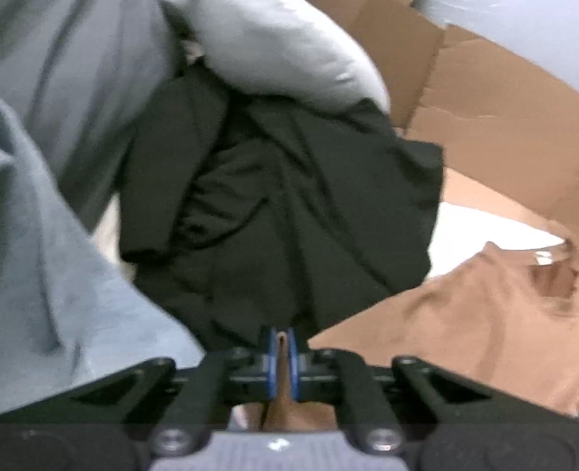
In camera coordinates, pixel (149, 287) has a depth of 218 mm.
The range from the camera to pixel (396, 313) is 231 mm.
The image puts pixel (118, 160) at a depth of 216 mm.
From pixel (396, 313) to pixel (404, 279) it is 29 mm.
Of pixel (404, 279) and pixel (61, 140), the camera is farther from pixel (404, 279).
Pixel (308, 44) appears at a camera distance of 224 mm.
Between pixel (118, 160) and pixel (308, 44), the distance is 150 mm.
